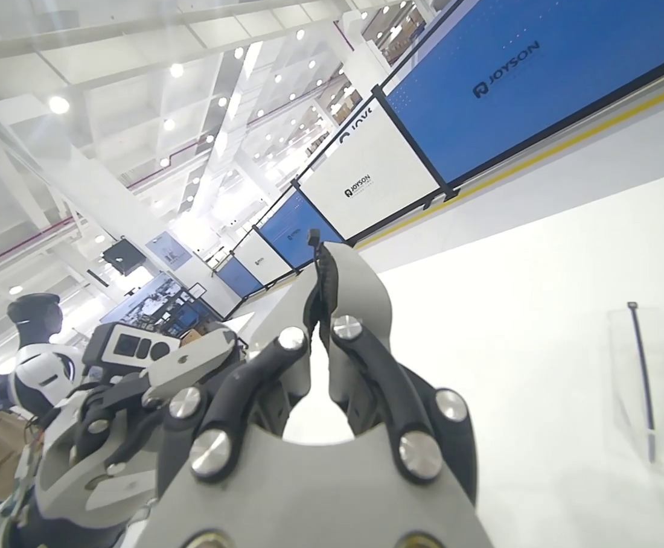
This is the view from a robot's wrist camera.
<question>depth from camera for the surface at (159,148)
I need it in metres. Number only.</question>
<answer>4.32</answer>
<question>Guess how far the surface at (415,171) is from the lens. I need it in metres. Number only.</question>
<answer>2.24</answer>
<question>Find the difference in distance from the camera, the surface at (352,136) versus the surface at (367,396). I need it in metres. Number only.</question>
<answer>2.23</answer>
